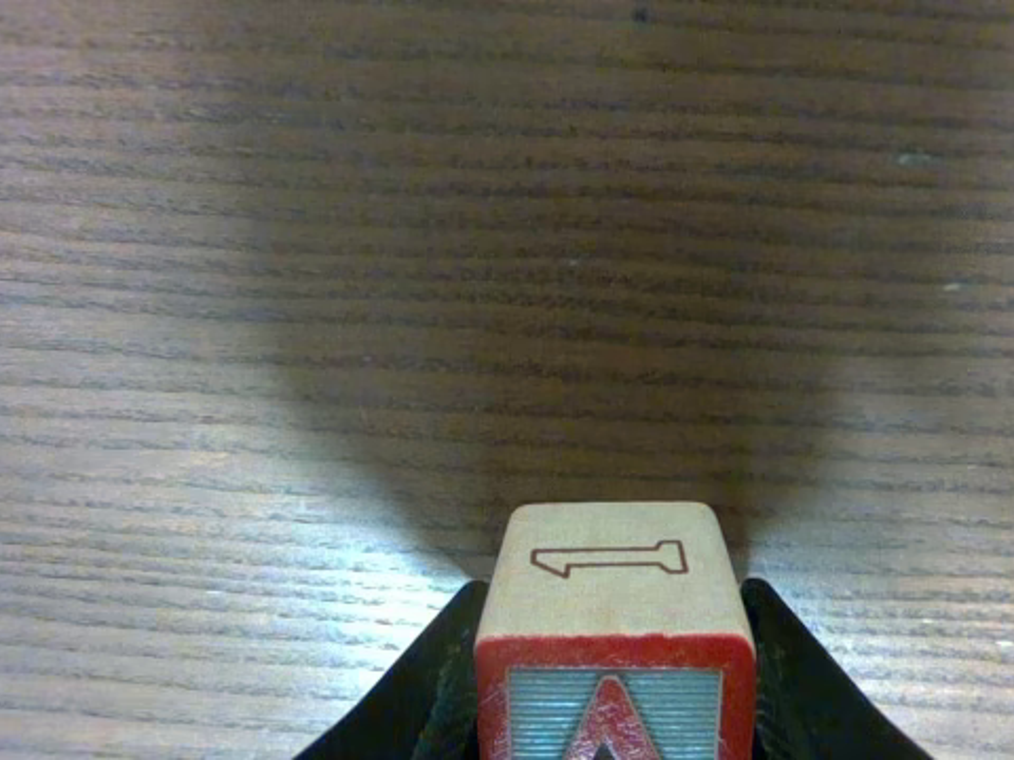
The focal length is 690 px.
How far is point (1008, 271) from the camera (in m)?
0.089
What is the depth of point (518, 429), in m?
0.096
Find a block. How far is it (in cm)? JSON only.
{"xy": [611, 644], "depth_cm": 6.9}
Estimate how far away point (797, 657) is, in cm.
7.4
